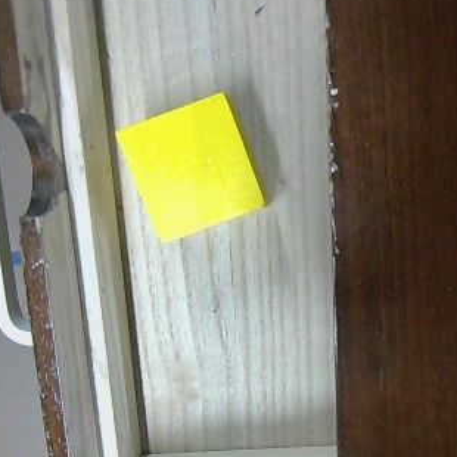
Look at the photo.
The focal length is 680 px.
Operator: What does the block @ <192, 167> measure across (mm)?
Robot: 50 mm.
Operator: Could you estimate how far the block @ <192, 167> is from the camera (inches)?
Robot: 11.3 in.
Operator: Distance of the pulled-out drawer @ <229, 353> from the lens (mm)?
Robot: 355 mm.
